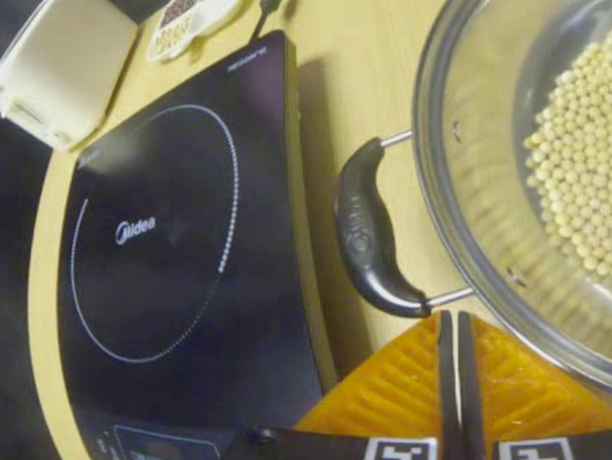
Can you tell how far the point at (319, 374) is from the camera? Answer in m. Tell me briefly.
Looking through the camera, the point at (319, 374) is about 0.175 metres away.
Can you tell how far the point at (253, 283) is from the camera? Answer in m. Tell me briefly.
Looking through the camera, the point at (253, 283) is about 0.211 metres away.
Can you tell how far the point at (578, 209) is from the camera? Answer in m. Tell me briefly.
Looking through the camera, the point at (578, 209) is about 0.171 metres away.
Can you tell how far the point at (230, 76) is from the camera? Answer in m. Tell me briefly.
Looking through the camera, the point at (230, 76) is about 0.288 metres away.
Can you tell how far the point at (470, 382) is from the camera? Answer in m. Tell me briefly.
Looking through the camera, the point at (470, 382) is about 0.098 metres away.
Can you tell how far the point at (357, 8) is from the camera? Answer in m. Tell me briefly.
Looking through the camera, the point at (357, 8) is about 0.325 metres away.
